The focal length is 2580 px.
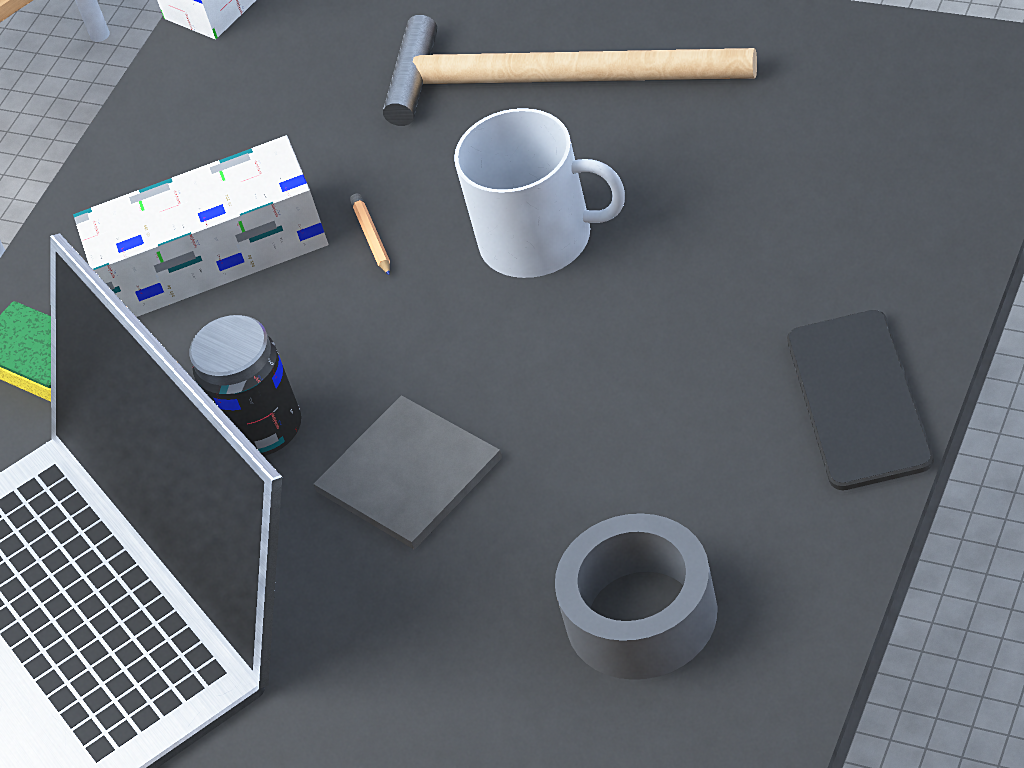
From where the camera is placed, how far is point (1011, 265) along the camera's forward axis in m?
1.969

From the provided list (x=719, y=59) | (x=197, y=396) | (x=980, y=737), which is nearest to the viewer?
(x=197, y=396)

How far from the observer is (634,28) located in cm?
222.1

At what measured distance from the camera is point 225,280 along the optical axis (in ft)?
6.916

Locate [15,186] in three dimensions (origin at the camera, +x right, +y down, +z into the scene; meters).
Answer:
(-0.662, -0.264, 3.439)

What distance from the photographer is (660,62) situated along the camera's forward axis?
7.064ft

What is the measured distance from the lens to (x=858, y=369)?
1.920m

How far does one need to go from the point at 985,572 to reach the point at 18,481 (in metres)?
1.177

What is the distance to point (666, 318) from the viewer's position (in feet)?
6.557

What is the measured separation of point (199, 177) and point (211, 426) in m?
0.394

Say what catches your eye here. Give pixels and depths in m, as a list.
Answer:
- pencil (370, 232): 2.106 m
- box (203, 228): 2.062 m

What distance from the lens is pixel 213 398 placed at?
1.930 metres

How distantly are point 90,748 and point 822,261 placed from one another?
67.1cm

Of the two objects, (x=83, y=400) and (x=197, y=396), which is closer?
(x=197, y=396)

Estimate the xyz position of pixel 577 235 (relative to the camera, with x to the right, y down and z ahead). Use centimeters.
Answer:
(5.2, -11.8, 204.6)

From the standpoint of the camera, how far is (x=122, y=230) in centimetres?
207.7

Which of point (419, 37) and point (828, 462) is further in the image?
point (419, 37)

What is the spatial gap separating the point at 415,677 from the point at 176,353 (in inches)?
15.53
